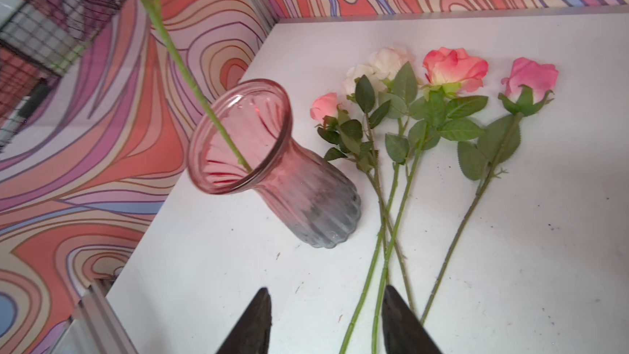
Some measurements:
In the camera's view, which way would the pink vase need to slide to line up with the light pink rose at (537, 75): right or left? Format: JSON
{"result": "right"}

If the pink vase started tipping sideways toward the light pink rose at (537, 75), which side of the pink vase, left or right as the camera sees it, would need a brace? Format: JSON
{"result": "right"}

